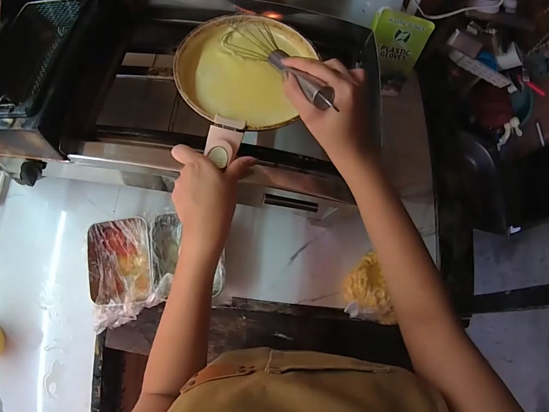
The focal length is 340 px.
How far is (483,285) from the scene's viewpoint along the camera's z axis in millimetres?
1113

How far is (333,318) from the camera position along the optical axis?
536 mm

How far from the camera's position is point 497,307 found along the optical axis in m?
1.117

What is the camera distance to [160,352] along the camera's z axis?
1.082 feet

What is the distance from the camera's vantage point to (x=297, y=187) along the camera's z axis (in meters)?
0.510

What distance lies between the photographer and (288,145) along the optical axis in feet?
1.996

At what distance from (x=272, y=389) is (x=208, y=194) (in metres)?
0.206

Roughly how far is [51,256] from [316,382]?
0.525 meters

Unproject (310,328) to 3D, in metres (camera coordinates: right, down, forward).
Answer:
(0.062, 0.198, 0.529)

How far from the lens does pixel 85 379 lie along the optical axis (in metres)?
0.453

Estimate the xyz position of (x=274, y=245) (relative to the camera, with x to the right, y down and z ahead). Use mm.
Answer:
(0, 65, 561)

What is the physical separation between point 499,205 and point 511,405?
1196mm

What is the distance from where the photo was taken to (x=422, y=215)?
62.3 cm

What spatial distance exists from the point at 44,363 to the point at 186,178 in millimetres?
440

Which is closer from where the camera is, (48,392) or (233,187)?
(233,187)

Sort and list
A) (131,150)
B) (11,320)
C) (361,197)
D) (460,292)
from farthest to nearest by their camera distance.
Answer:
(460,292)
(11,320)
(131,150)
(361,197)

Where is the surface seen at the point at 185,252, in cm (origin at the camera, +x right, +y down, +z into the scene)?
(-9.3, 4.8, 34.3)

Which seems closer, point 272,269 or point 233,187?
point 233,187

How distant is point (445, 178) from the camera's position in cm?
63.2

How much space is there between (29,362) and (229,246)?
1.412 feet

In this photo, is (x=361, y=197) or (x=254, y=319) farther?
(x=254, y=319)

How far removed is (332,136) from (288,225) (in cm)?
26.4

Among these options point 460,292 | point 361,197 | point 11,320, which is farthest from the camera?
point 460,292
